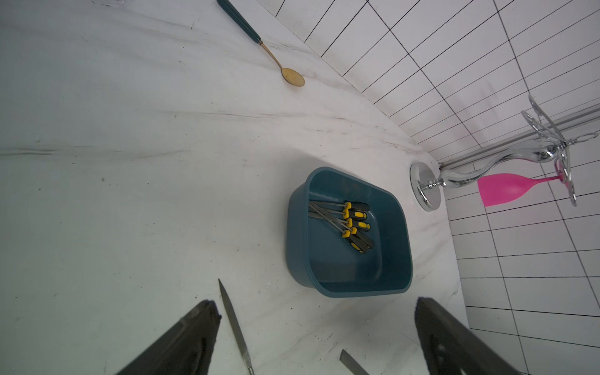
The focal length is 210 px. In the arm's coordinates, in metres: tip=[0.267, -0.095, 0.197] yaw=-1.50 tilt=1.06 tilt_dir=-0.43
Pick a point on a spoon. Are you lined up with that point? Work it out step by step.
Spoon: at (290, 74)
Spot straight below the gripper: (198, 294)
Offset right in the image ≈ 0.094 m
Offset up in the image ≈ 0.360 m
Image right, in the arm's axes = (cos(yaw), sin(yaw)) = (cos(-1.50), sin(-1.50)) = (0.071, -0.997)
Image up, in the arm's axes = (-sin(yaw), cos(yaw)) = (0.997, 0.071)
Move = offset right × image right + offset up × image up = 0.094 × (0.071, -0.997) + 0.360 × (0.997, 0.071) = (0.366, -0.068) m
New position = tip + move = (0.267, -0.095) + (0.366, -0.068) = (0.633, -0.163) m
Length of the move = √(0.366² + (-0.068)²) = 0.372 m
Lined up (within 0.02 m)? 0.372 ≥ 0.02, so no
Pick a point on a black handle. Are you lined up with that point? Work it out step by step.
Black handle: at (251, 33)
Spot straight below the gripper: (198, 294)
Offset right in the image ≈ 0.008 m
Offset up in the image ≈ 0.390 m
Image right, in the arm's axes = (cos(yaw), sin(yaw)) = (cos(-1.50), sin(-1.50)) = (0.071, -0.997)
Image up, in the arm's axes = (-sin(yaw), cos(yaw)) = (0.997, 0.071)
Move = offset right × image right + offset up × image up = 0.008 × (0.071, -0.997) + 0.390 × (0.997, 0.071) = (0.389, 0.020) m
New position = tip + move = (0.267, -0.095) + (0.389, 0.020) = (0.656, -0.075) m
Length of the move = √(0.389² + 0.020²) = 0.390 m
Lined up (within 0.02 m)? 0.390 ≥ 0.02, so no
